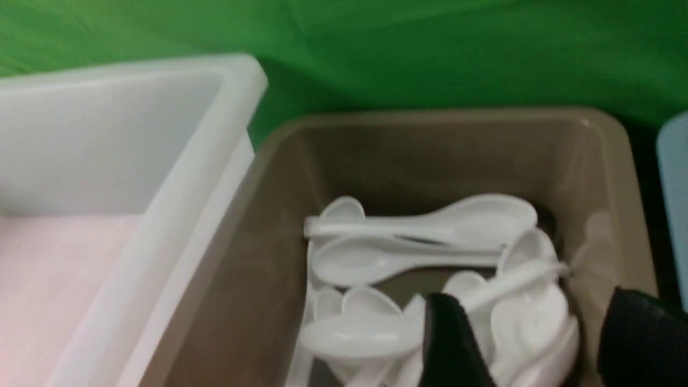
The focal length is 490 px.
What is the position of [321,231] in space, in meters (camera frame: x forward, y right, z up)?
(0.320, -0.021, -0.020)

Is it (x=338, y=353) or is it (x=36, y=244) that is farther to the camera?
(x=36, y=244)

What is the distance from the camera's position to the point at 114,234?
43.2 cm

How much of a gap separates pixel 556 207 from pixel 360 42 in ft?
0.530

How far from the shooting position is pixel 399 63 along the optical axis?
12.04 inches

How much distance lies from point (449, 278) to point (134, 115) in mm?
236

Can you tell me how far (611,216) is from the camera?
0.229 meters

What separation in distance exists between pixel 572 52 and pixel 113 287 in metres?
0.265

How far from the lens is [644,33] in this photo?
0.856 ft

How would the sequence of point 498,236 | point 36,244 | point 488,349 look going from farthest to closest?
point 36,244, point 498,236, point 488,349

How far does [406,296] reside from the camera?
29.9 cm

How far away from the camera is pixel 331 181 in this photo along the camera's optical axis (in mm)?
353

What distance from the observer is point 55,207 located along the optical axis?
17.10 inches

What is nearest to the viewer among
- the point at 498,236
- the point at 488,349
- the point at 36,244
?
the point at 488,349

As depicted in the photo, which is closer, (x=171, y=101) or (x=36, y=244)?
(x=171, y=101)

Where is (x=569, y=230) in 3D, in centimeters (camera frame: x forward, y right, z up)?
(28.7, 12.7, -1.7)

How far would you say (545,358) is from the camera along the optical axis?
0.779 ft

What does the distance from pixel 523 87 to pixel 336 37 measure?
11.9 centimetres

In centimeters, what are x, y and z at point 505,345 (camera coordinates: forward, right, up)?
(24.6, 7.6, -7.2)

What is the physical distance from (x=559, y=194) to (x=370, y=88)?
139mm

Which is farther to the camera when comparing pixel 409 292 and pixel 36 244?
pixel 36 244

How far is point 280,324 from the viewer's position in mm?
311

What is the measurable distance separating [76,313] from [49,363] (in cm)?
4.1
